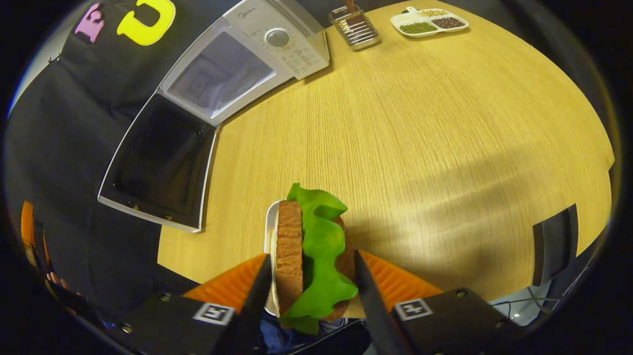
depth of the spot at [304, 40]:
29 centimetres
the spot at [204, 153] / the spot at [304, 40] distance:
37 centimetres
the spot at [228, 23] depth value:
24 centimetres
